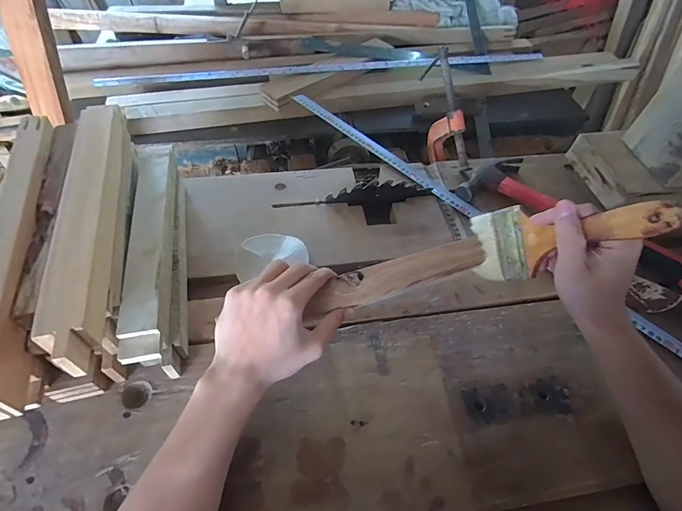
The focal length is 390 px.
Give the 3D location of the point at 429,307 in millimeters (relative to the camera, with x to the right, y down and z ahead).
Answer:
(110, 64, 479)

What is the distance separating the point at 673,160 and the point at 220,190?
613mm

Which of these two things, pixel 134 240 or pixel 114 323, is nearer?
pixel 114 323

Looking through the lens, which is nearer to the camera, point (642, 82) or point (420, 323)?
point (420, 323)

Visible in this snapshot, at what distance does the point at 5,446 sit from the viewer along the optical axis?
0.37 meters

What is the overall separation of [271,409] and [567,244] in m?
0.32

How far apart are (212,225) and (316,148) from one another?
0.51 metres

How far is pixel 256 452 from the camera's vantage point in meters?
0.37

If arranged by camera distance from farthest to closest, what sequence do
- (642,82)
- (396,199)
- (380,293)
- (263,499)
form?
(642,82) → (396,199) → (380,293) → (263,499)

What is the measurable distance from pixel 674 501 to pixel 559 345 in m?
0.16

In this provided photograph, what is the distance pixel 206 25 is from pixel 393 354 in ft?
3.24

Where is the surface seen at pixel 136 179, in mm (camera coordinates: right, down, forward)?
(-262, -97, 501)

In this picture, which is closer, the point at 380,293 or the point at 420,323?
the point at 380,293

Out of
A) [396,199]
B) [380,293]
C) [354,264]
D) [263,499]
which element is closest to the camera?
[263,499]

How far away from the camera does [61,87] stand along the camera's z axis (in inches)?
22.72

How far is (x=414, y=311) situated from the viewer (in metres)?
0.48

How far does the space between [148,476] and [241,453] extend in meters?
0.09

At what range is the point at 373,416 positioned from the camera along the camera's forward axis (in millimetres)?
397

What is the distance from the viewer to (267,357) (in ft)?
1.14

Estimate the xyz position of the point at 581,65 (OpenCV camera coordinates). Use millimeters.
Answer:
(594, -469, 944)

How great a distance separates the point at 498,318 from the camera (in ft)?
1.54

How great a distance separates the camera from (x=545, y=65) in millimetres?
951

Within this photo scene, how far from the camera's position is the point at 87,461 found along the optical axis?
0.36 m
